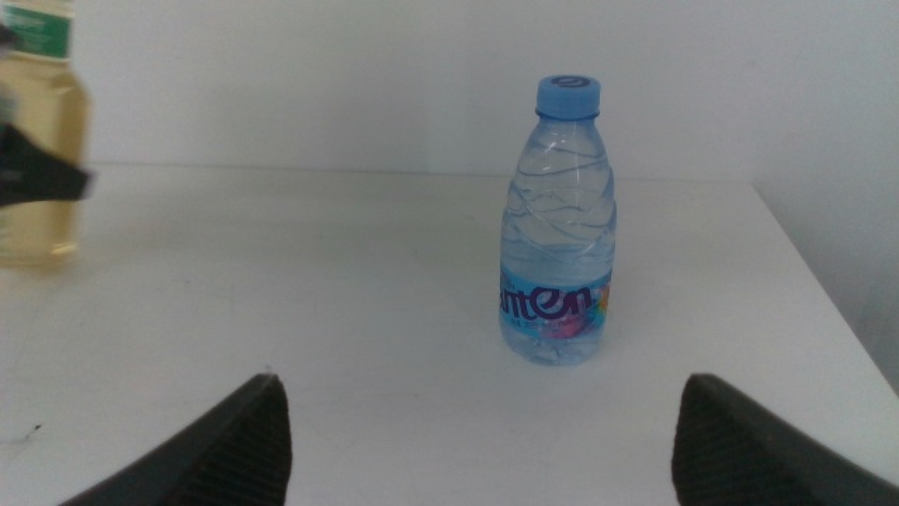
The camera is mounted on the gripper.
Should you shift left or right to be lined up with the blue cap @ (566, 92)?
Right.
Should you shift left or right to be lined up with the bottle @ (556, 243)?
Right.
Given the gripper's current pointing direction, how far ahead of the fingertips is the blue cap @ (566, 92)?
22.0 cm.
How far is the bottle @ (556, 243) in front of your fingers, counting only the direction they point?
22.4 cm.
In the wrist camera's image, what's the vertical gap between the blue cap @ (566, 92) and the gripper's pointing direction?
Up: 4.0 cm.
